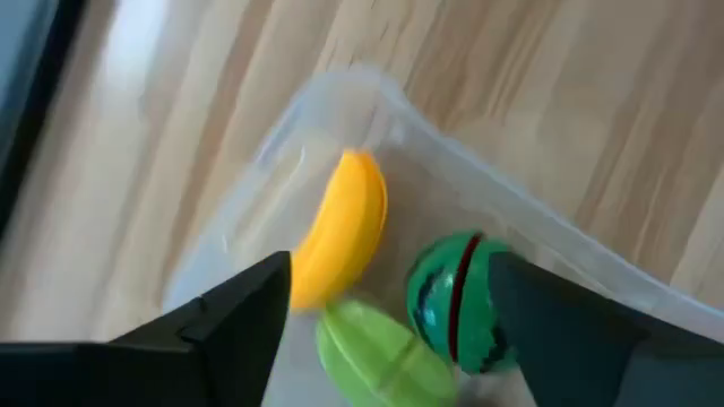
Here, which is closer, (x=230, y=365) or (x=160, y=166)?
(x=230, y=365)

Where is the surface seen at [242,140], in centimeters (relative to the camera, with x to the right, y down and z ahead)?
(-7.8, -4.2, 23.3)

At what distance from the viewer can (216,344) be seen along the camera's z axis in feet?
0.20

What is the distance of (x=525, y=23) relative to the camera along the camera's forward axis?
20.0 centimetres

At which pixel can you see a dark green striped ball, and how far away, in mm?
[459, 304], 147 mm

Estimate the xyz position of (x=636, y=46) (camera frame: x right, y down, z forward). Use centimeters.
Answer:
(14.2, -8.3, 18.9)

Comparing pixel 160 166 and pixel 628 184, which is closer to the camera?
pixel 628 184

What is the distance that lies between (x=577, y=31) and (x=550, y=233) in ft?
0.36

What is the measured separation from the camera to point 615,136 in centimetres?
19.0

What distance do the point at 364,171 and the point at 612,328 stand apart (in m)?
0.13

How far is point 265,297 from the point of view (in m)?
0.08

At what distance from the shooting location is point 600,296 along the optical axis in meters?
0.08

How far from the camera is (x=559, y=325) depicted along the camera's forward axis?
7.5 cm

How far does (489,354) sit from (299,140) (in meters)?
0.16

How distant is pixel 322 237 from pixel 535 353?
11.4 cm

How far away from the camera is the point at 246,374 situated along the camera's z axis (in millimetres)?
75

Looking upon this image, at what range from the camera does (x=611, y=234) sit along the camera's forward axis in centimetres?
18.9
